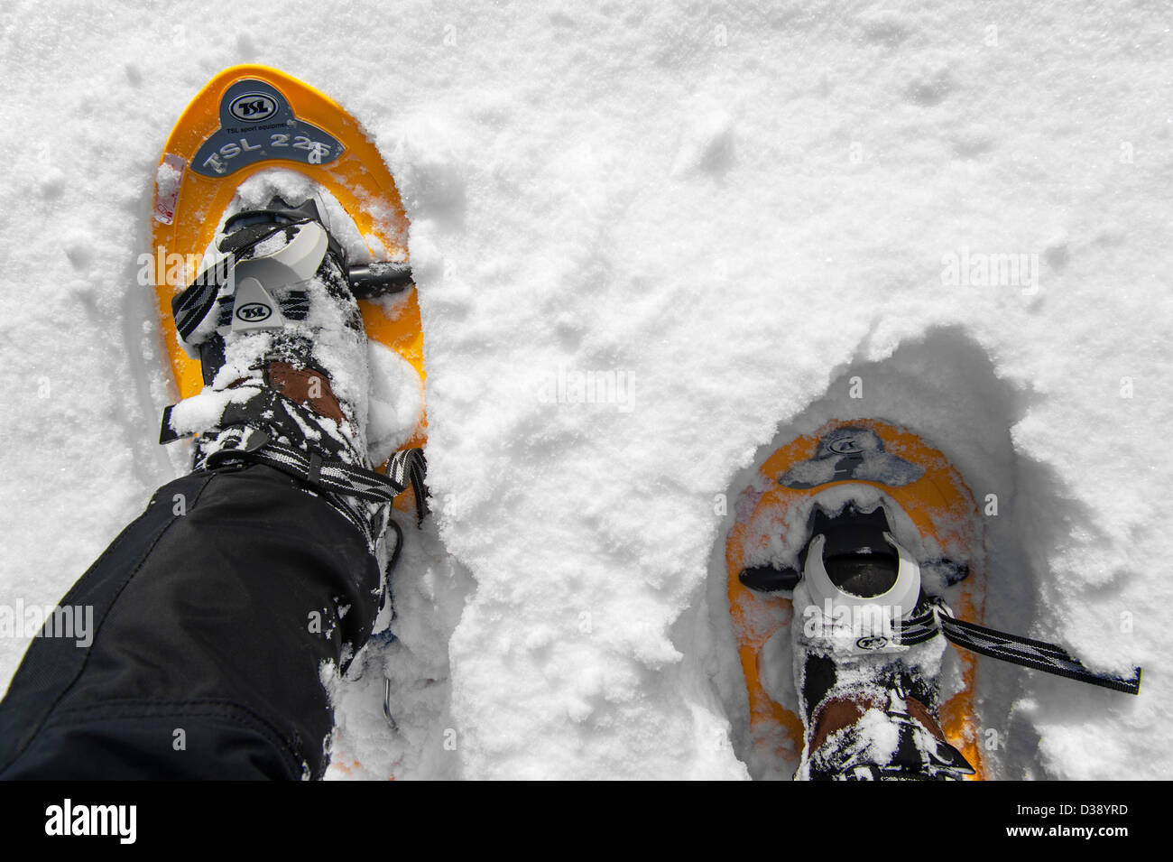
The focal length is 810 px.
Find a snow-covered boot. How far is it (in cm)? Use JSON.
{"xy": [282, 361], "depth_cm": 60.5}
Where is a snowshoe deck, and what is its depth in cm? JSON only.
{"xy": [250, 147], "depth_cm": 64.9}
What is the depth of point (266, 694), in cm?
42.2
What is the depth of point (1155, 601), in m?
0.533
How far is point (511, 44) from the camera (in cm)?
59.5
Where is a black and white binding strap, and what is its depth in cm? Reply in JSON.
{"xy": [1010, 650], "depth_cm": 56.7}
